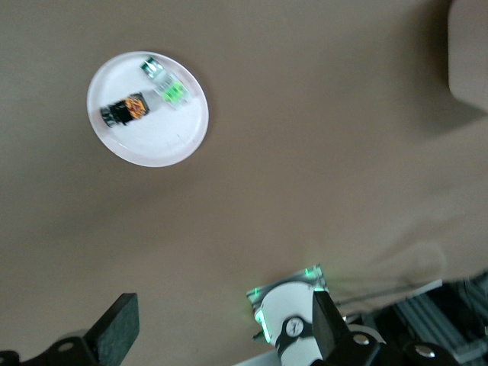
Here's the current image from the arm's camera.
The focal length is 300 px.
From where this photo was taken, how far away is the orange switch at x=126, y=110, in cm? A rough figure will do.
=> 46 centimeters
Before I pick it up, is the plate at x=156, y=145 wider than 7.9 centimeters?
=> yes
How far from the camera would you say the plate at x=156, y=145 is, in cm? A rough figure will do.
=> 51 centimeters
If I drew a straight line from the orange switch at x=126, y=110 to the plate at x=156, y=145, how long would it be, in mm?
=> 78 millimeters
